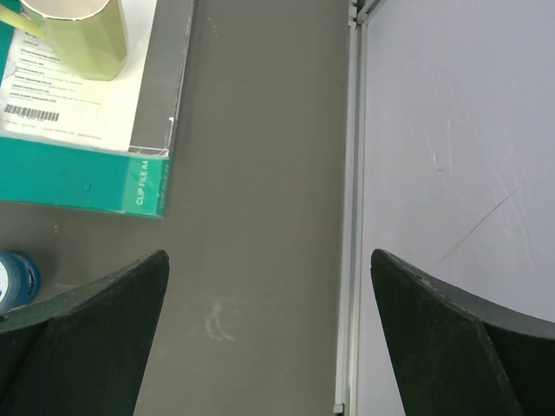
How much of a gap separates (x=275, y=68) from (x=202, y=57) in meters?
0.102

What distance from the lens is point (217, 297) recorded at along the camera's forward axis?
1.325 feet

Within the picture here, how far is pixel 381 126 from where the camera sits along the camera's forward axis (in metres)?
0.509

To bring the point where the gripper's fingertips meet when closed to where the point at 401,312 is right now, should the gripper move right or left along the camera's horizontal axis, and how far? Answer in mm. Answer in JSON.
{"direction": "right", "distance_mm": 46}

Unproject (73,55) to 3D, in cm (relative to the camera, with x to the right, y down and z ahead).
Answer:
(-20.4, -15.5, 33.6)

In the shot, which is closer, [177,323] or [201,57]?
[177,323]

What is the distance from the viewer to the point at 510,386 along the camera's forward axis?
2.47 inches

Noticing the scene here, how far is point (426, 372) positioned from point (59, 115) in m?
0.420

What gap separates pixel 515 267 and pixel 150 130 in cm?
39.1

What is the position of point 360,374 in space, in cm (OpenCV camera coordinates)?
(11.2, 22.3, 45.8)

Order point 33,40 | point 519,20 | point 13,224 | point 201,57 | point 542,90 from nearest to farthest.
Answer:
point 542,90, point 519,20, point 13,224, point 33,40, point 201,57

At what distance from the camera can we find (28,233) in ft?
1.169

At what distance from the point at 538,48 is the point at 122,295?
380 millimetres

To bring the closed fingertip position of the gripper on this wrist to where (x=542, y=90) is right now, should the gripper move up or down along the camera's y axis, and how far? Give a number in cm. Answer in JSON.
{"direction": "up", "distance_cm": 12.4}

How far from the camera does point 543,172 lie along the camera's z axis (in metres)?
0.279

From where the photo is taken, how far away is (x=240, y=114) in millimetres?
454

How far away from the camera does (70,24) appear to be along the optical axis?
29.0 centimetres

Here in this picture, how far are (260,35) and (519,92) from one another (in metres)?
0.335

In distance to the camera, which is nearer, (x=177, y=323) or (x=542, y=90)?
(x=542, y=90)

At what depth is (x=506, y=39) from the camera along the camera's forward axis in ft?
1.078

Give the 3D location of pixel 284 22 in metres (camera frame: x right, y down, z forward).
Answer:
(0.011, -0.280, 0.503)

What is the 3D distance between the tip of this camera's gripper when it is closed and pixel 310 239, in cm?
30.9

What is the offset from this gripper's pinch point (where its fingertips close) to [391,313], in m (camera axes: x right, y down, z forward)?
(0.045, 0.017, -0.025)

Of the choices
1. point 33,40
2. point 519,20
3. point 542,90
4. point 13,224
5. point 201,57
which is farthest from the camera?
point 201,57

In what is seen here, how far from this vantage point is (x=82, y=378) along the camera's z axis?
3.27 inches

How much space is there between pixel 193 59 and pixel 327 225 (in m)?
0.285
